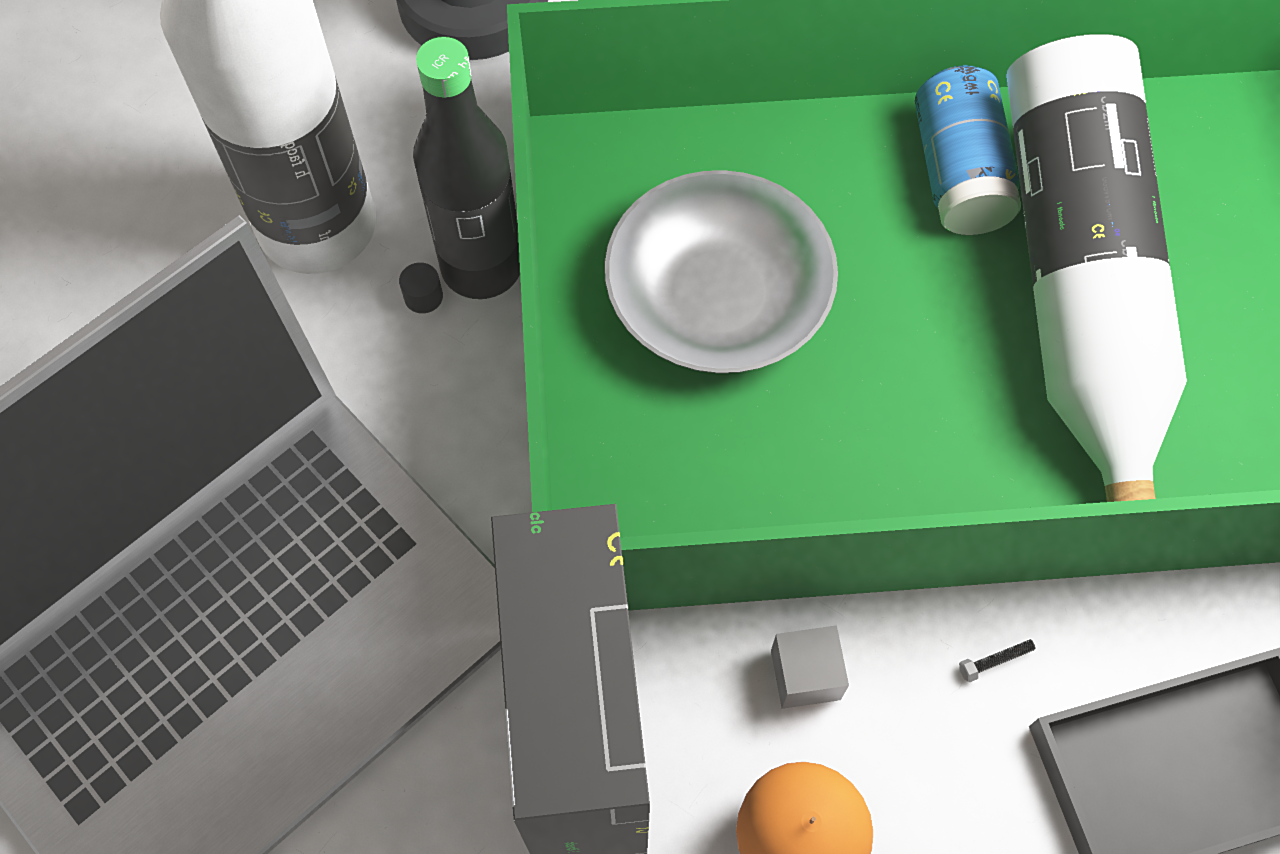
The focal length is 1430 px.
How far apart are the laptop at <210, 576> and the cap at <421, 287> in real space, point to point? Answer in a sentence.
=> The distance is about 243 mm.
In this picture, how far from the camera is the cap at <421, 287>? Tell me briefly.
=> 1003 mm, roughly.
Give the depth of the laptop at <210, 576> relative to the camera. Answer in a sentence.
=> That's 929 mm.
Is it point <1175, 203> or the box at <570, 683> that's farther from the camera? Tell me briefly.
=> Point <1175, 203>, by depth.
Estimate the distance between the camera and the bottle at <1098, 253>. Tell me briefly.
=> Estimated at 924 mm.
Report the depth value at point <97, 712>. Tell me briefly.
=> Maybe 892 mm.
